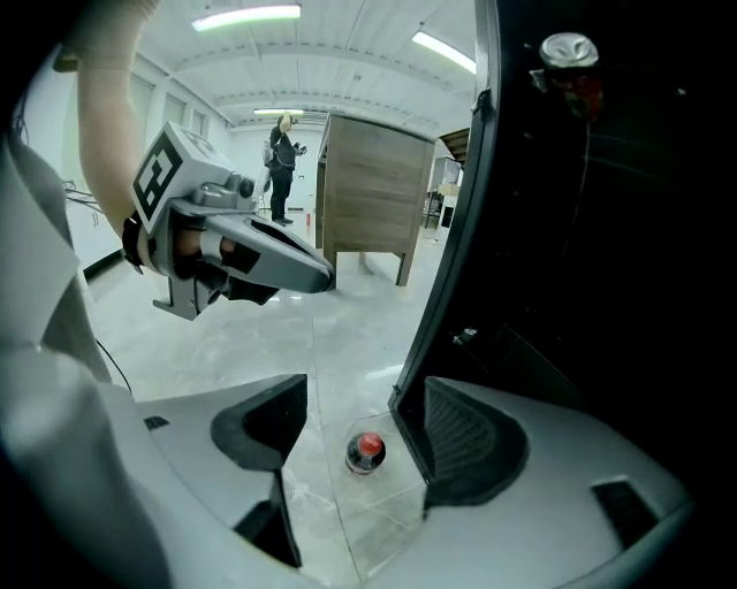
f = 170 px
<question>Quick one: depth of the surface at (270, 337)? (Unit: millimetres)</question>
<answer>533</answer>
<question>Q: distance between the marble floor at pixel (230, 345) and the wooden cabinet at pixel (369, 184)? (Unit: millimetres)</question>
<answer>799</answer>
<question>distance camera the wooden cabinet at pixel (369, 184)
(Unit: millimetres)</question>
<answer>658</answer>
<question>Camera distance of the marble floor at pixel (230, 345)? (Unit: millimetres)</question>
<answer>472</answer>
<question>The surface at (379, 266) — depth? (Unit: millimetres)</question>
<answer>1222</answer>
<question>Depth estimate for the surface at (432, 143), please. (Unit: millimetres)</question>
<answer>622</answer>
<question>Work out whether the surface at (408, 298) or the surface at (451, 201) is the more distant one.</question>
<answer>surface at (451, 201)</answer>
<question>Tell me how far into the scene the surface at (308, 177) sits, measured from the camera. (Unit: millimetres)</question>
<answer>4543</answer>
